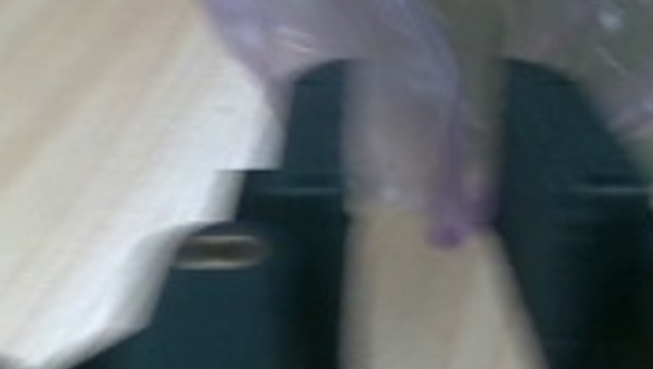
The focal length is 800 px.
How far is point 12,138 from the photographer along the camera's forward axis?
0.747 ft

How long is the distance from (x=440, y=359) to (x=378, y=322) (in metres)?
0.016

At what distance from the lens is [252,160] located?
209 mm

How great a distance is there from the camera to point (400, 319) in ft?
0.600

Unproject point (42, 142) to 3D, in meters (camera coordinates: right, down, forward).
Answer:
(-0.078, -0.012, 0.225)

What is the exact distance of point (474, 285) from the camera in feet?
0.601

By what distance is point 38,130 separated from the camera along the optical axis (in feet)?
0.746

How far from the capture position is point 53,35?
24.4 centimetres

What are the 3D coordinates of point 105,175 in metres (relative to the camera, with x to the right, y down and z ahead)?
(-0.058, -0.003, 0.216)

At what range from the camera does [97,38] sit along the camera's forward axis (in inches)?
9.46

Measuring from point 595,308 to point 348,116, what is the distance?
3.5 cm

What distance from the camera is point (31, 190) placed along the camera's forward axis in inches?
8.59

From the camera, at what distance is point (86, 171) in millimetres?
218

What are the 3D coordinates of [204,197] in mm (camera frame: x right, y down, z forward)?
(-31, 3, 207)
